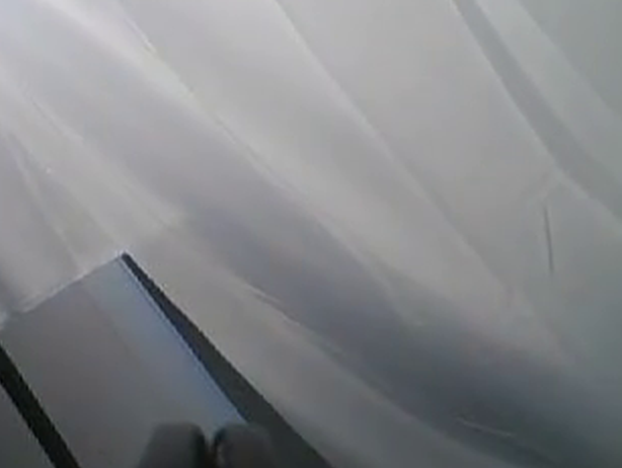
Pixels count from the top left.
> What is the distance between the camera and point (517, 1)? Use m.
0.789 meters.
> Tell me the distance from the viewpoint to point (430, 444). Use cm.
99.3 centimeters.
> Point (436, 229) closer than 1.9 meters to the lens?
Yep.
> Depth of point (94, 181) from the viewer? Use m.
0.931 meters.
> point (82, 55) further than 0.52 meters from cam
Yep.
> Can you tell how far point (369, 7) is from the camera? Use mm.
806 millimeters.
